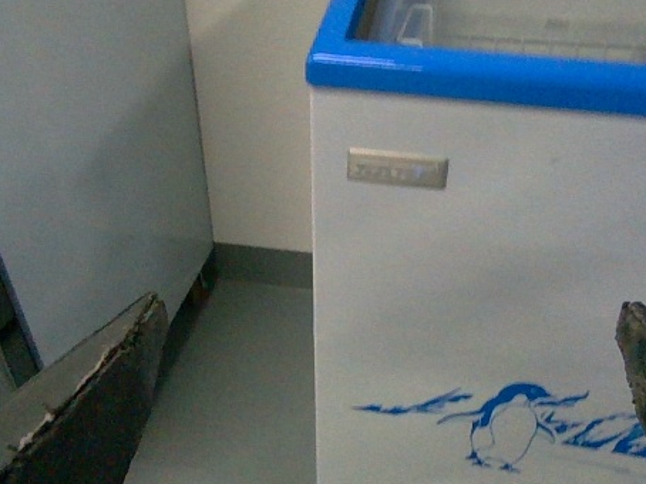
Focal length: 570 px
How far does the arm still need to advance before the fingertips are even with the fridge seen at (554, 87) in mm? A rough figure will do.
258 millimetres
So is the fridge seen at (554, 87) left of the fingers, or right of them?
right
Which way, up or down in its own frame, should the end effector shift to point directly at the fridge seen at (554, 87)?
down
